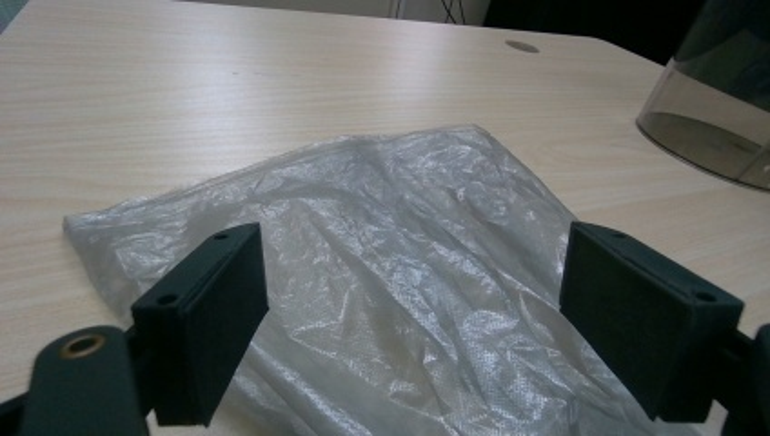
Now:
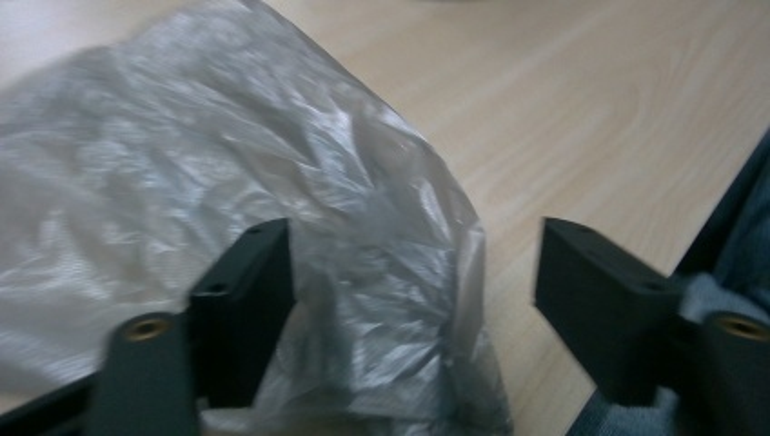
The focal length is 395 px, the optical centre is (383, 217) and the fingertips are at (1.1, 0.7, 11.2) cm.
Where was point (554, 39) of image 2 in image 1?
out of view
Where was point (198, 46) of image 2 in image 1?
[447, 163]
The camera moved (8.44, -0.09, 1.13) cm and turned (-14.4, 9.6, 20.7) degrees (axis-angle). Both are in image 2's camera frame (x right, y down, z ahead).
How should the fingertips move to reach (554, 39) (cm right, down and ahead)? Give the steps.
Same point in image 1: out of view, so can't triangulate
Estimated depth ≈ 25.6 cm
Right of the camera ≈ 11.3 cm
Down from the camera ≈ -11.7 cm
From the fingertips = (right, down, depth) - fingertips = (11.3, -11.7, 25.6) - (1.1, 0.7, 11.2) = (10.2, -12.4, 14.4) cm
Would the fingertips close on that exact spot? no
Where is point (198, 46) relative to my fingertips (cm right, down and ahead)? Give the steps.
Same point in image 1: (447, 163)
Lens distortion: small
Corrected for the turn = (447, 163) rotated by (14.4, -9.6, -20.7) degrees = (340, 50)
Shift in x = 340 - 198 = 142 px
Pixels from centre = 340 - 383 = -43 px
Depth = (focal length * move right - pixels from centre * move ahead) / shift = (395 * 8.44 - (-43) * 1.13) / 142 = (3333.8 - (-48.59)) / 142 = 3382.39 / 142 = 23.8 cm
Right of the camera ≈ -11.2 cm
Down from the camera ≈ -10.5 cm
From the fingertips = (right, down, depth) - fingertips = (-11.2, -10.5, 23.8) - (1.1, 0.7, 11.2) = (-12.3, -11.2, 12.6) cm
Would the fingertips close on that exact spot? no
